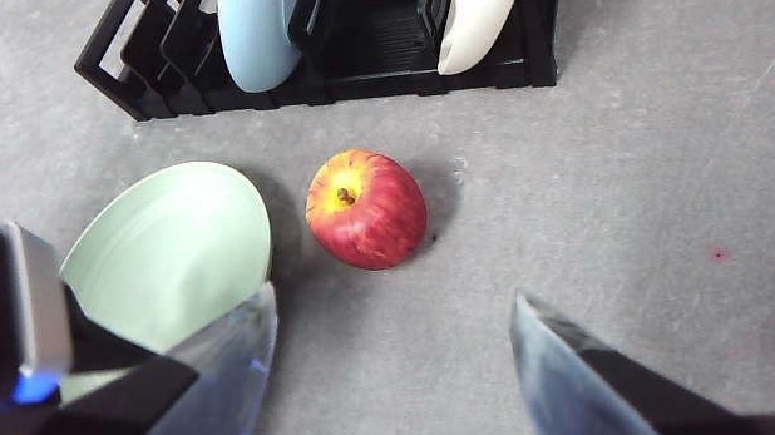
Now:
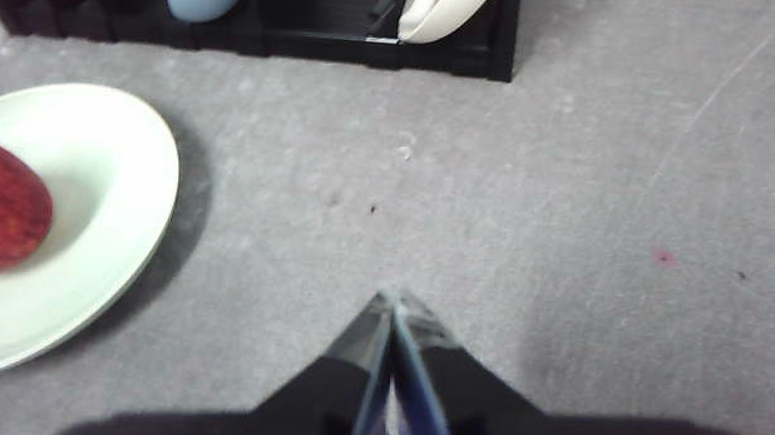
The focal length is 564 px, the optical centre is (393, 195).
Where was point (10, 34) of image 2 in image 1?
[137, 121]
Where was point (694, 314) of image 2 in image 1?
[750, 310]
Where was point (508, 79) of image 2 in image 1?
[552, 83]
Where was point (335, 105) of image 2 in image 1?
[394, 140]
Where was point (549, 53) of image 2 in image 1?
[594, 45]
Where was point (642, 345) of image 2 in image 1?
[696, 347]
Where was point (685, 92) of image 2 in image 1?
[742, 62]
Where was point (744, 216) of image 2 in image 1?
out of view
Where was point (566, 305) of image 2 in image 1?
[618, 313]
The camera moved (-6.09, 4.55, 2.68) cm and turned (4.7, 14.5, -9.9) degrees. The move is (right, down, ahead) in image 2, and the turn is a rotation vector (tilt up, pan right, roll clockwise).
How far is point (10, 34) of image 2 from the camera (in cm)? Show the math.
Same point in image 1: (137, 121)
Lens distortion: small
Without the rotation = (137, 121) rotated by (-4.7, -14.5, 9.9) degrees = (-41, 97)
Shift in y = 97 - 34 = 63 px
Pixels from centre = 97 - 195 = -98 px
Depth = (focal length * move down - pixels from centre * move ahead) / shift = (564 * 4.55 - (-98) * 2.68) / 63 = (2566.2 - (-262.64)) / 63 = 2828.84 / 63 = 44.9 cm
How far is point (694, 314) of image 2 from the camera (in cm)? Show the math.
Same point in image 1: (750, 310)
Lens distortion: small
Without the rotation = (750, 310) rotated by (-4.7, -14.5, 9.9) degrees = (555, 387)
Shift in x = 555 - 694 = -139 px
Pixels from centre = 555 - 393 = 162 px
Depth = (focal length * move right - pixels from centre * move ahead) / shift = (564 * (-6.09) - 162 * 2.68) / (-139) = (-3434.76 - 434.16) / (-139) = -3868.92 / (-139) = 27.8 cm
